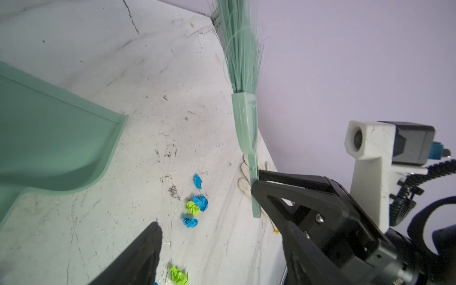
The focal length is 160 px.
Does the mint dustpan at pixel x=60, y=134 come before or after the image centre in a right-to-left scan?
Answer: After
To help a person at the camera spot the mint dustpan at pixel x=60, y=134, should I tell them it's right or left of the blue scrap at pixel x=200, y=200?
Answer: Left
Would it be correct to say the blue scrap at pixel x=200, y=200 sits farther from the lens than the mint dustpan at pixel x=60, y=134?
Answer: Yes
